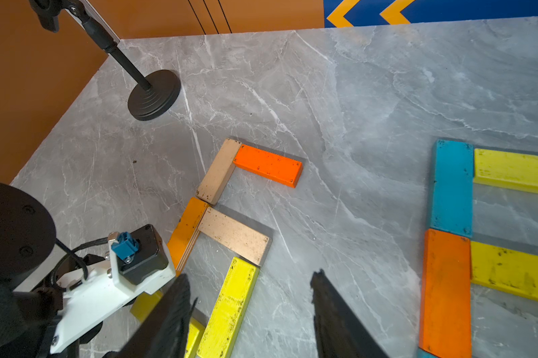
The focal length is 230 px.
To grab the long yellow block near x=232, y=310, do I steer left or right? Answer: Left
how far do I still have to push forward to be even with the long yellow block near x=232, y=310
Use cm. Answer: 7.7 centimetres
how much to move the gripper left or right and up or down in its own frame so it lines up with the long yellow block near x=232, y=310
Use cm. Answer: Left by 2.0 centimetres, down by 14.1 centimetres
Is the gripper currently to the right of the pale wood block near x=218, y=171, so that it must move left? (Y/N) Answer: Y
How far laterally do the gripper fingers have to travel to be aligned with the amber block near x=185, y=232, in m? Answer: Left by 0.084 metres
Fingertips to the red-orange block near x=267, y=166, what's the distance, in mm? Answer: 200 millimetres
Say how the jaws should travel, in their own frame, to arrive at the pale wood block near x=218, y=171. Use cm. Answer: Left by 4.7 centimetres, down by 6.7 centimetres, forward by 20.6 centimetres
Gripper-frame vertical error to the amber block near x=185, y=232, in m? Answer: Down by 0.118 metres
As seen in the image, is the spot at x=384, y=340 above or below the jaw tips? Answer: Below
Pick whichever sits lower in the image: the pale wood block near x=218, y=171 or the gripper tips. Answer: The gripper tips
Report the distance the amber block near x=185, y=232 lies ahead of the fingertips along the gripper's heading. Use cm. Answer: 15.1 centimetres
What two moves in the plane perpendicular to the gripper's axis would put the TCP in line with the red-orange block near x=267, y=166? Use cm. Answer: Right by 1.8 centimetres, down by 5.1 centimetres
